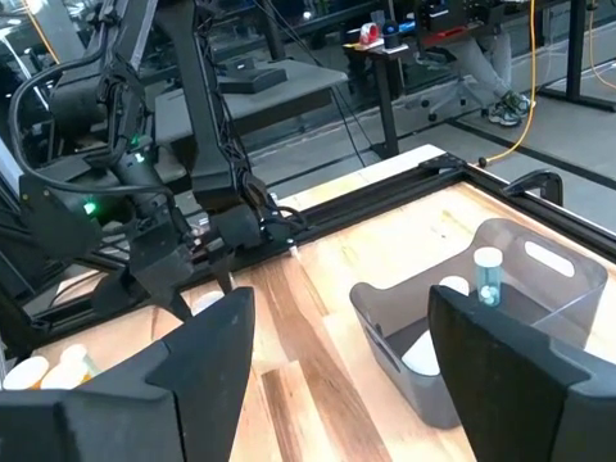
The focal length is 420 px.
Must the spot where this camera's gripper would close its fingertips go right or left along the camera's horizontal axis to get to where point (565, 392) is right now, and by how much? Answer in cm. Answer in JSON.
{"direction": "right", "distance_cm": 2.5}

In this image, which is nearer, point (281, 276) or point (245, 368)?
point (245, 368)

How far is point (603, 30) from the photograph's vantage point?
11.855ft

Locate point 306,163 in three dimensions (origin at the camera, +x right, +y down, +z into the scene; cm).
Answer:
(-1.3, -48.7, 301.0)

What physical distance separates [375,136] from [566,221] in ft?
8.700

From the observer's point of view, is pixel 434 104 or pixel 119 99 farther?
pixel 434 104

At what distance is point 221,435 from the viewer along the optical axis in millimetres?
79

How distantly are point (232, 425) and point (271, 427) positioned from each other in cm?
33.9

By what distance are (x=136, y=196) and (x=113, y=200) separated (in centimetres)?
3.1

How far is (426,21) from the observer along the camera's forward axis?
6.682 ft

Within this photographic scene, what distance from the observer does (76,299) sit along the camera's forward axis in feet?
2.139

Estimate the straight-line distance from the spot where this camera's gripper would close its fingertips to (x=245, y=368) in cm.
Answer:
3.2

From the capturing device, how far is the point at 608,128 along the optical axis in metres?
2.337

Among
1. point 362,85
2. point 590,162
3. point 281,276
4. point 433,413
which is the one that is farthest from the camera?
point 362,85

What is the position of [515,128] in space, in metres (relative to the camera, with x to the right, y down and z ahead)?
(1.329, -0.654, 2.649)

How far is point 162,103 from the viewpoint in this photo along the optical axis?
3.939ft

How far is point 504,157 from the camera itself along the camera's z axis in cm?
237.9

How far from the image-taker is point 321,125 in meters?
3.507

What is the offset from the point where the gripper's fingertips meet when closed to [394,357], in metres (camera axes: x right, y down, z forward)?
(0.061, 0.087, 0.237)

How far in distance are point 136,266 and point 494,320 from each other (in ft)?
1.135

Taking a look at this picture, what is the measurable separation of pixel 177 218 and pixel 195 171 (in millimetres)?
155

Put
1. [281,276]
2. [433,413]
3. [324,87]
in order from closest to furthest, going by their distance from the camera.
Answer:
[433,413]
[281,276]
[324,87]

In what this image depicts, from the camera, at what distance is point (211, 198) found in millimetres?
547

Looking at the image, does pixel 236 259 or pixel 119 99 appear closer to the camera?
pixel 119 99

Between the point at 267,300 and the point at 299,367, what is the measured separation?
0.425 feet

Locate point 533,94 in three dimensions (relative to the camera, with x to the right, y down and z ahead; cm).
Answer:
(154.5, -93.8, 282.9)

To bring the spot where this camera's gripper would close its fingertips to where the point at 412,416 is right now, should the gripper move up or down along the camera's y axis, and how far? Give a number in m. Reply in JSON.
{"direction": "down", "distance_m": 0.146}
